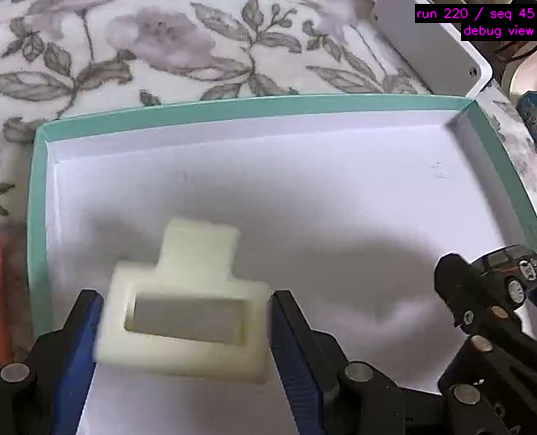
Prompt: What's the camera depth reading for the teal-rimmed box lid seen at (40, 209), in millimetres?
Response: 140

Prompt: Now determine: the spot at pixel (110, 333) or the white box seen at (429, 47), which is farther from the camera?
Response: white box seen at (429, 47)

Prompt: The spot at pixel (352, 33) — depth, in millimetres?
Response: 294

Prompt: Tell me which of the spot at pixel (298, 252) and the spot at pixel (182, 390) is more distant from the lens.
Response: spot at pixel (298, 252)

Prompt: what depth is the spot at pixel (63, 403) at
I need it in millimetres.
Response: 64

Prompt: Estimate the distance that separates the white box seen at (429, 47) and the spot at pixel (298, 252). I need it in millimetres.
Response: 215

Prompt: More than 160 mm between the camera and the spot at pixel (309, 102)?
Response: yes

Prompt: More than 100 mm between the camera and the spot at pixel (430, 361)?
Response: yes

